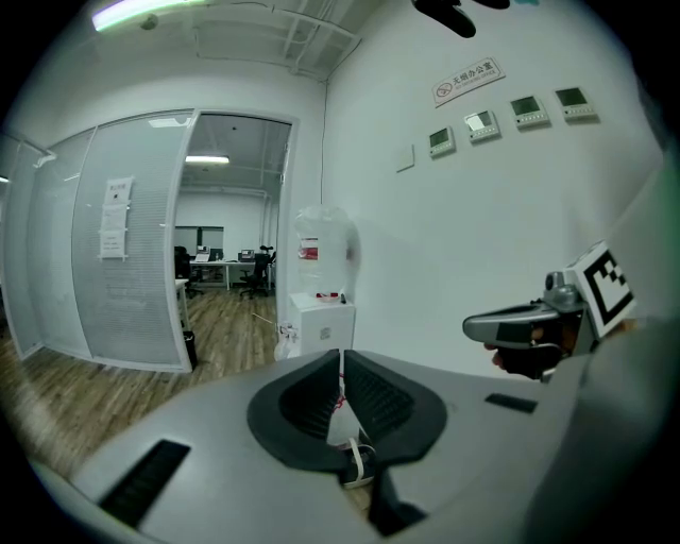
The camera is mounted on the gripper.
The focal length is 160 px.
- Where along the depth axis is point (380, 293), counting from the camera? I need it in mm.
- Roughly 651 mm from the viewpoint.
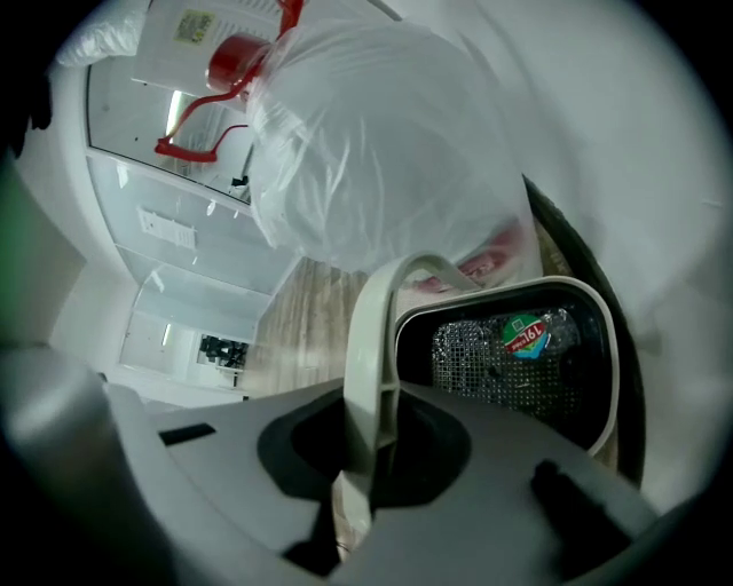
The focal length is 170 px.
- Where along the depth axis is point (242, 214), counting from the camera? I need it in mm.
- Roughly 1107 mm from the viewpoint.
